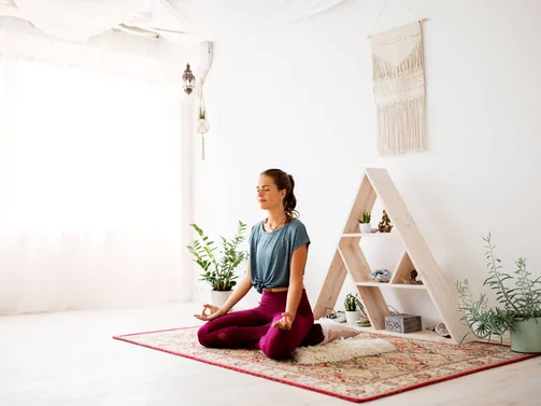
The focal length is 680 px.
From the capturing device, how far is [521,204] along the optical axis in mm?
3715

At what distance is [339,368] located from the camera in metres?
2.96

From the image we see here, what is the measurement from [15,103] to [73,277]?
1471mm

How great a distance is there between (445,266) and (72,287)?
10.1ft

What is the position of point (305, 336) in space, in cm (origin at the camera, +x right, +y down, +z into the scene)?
(17, 65, 334)

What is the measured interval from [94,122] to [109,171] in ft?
1.44

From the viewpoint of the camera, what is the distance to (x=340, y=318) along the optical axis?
445cm

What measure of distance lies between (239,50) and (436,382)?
146 inches

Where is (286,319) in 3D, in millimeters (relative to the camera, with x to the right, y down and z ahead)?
(72, 522, 3064)

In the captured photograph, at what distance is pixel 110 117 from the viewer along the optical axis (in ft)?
19.2

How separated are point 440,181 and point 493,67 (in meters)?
0.72

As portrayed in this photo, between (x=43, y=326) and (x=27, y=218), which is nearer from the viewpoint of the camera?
(x=43, y=326)

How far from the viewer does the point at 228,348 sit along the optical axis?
3.50m

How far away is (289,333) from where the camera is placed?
10.3ft

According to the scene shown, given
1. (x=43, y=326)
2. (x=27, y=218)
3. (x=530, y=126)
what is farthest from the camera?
(x=27, y=218)

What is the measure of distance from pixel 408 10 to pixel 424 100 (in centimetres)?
60

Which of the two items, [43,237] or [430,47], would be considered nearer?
[430,47]

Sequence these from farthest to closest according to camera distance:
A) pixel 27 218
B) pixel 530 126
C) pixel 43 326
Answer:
pixel 27 218 > pixel 43 326 > pixel 530 126

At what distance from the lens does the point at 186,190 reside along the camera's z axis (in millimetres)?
6180

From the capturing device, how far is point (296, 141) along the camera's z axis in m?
5.09

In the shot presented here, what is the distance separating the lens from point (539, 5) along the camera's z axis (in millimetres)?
3664

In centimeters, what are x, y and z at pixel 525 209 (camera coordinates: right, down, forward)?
(137, 3, 369)

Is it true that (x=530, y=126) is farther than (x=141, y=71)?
No
